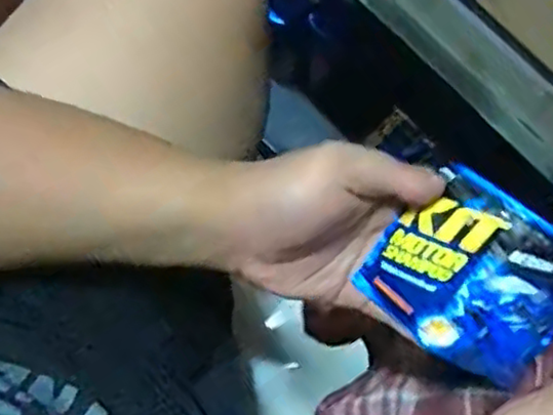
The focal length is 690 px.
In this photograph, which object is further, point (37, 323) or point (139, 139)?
point (37, 323)

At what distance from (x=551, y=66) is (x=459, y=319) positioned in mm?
203

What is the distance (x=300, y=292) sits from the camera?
378mm

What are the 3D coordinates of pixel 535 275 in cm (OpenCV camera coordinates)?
(12.8, 3.4, 33.6)

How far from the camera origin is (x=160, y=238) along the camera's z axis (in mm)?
369

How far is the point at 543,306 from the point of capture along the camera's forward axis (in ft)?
1.130

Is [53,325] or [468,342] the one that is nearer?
[468,342]

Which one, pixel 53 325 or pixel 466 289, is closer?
pixel 466 289

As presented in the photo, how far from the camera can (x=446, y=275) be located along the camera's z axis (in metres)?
0.348

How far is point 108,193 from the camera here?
1.205 ft

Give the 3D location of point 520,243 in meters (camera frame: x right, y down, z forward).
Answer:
(0.121, 0.018, 0.336)

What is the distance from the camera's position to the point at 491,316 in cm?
34.5

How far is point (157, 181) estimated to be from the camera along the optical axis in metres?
0.369

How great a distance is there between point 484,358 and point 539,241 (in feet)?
0.226

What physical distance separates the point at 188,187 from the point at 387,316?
12.7cm

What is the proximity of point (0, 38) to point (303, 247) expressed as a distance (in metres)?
0.253

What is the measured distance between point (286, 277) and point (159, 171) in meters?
0.088

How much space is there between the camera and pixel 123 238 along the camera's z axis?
1.208 ft

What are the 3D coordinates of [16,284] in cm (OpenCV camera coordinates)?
(-15.4, 4.5, 42.2)

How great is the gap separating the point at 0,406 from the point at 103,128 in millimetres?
146

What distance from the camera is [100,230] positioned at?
14.42 inches
